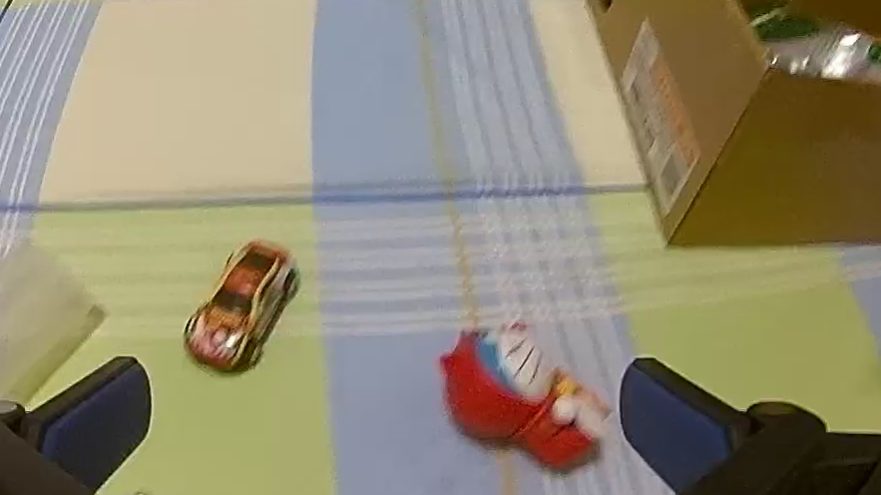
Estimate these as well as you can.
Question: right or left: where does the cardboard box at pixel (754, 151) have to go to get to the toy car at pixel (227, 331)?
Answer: Left.

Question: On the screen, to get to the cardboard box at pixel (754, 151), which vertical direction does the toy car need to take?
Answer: Up.

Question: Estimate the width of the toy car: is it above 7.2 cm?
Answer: No.

